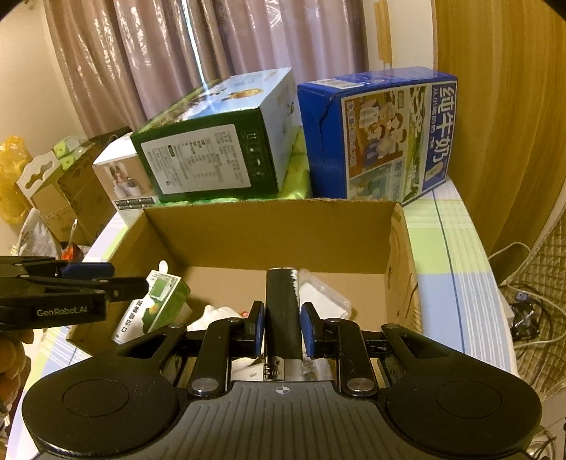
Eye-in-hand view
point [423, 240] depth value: 381 millimeters.
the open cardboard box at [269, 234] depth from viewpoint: 327 millimeters.
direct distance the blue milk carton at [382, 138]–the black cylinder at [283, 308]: 283 millimeters.
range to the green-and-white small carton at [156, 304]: 292 millimeters.
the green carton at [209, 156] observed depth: 320 millimeters.
